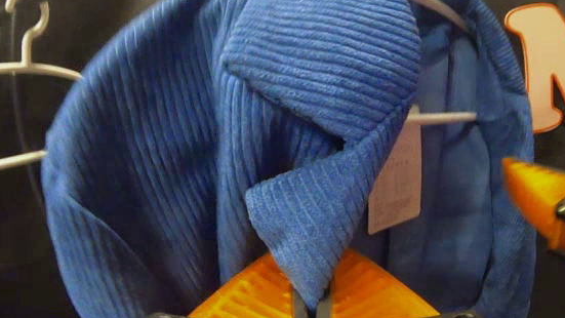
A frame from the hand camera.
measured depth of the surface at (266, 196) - 112 mm.
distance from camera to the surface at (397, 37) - 97 mm.
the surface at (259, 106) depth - 110 mm.
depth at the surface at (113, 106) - 118 mm.
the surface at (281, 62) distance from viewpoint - 103 mm.
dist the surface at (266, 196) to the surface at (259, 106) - 35 mm.
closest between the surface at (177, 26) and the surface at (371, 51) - The surface at (371, 51).
